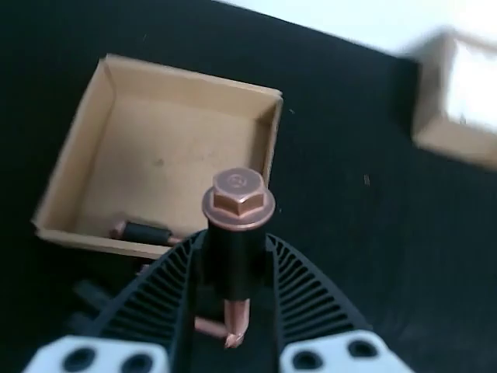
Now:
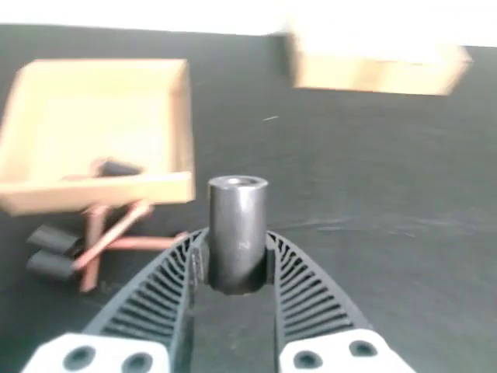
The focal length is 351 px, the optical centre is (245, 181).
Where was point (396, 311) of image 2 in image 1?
out of view
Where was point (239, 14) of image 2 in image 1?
[370, 30]
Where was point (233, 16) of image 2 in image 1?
[361, 31]
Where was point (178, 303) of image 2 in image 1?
on the gripper
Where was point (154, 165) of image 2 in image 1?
hidden
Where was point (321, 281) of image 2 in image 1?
on the gripper
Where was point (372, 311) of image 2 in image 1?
out of view
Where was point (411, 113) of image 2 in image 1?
out of view
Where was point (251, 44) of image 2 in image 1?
[373, 70]
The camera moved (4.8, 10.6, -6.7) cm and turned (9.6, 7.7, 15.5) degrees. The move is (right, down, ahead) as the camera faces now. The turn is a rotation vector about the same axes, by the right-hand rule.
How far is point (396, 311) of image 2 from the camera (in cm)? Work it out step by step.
In image 1: out of view, so can't triangulate
Depth ~ 29.0 cm
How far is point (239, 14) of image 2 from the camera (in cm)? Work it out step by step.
In image 1: (370, 30)
Lens distortion: small
Without the rotation = (370, 30) rotated by (-9.6, -7.7, -15.5) degrees = (281, 79)
Parallax in y = 79 - 14 = 65 px
Pixels from centre = 79 - 181 = -102 px
Depth = (focal length * move down - pixels from centre * move ahead) / parallax = (351 * 10.6 - (-102) * (-6.7)) / 65 = (3720.6 - 683.4) / 65 = 3037.2 / 65 = 46.7 cm
